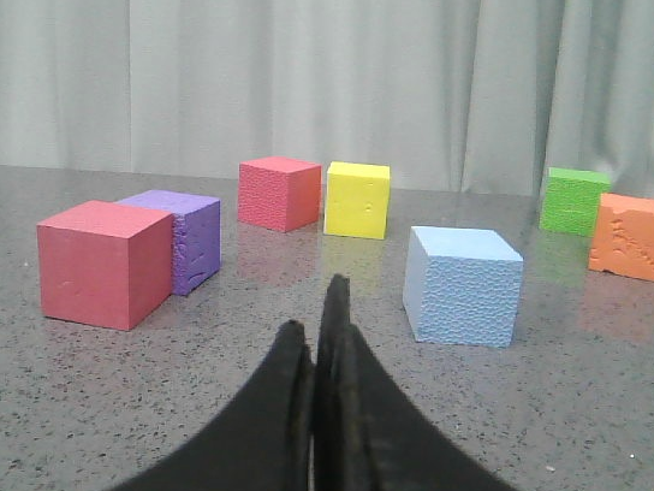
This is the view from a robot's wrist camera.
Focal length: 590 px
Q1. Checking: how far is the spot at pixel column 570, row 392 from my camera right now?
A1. 0.333 metres

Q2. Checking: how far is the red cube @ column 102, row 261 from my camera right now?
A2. 0.352 metres

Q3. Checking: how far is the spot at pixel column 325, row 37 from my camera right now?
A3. 0.737 metres

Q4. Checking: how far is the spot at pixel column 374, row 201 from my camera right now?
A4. 0.563 metres

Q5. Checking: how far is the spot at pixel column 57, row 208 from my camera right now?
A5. 0.602 metres

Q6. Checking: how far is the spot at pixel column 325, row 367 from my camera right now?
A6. 0.109 metres

